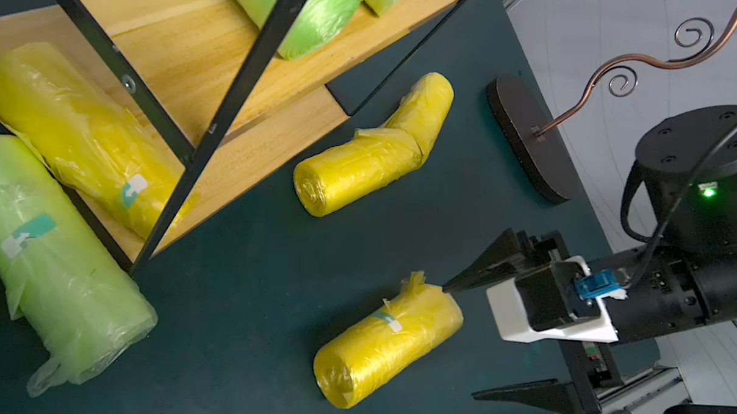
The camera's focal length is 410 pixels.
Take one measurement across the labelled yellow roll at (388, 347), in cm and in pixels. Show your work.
True size: about 4.8 cm
Opposite edges: (364, 318), (405, 367)
Apparent size = sqrt((405 - 364)^2 + (367 - 318)^2) = 64 px
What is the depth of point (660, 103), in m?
0.668
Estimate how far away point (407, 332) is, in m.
0.335
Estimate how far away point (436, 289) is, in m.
0.380
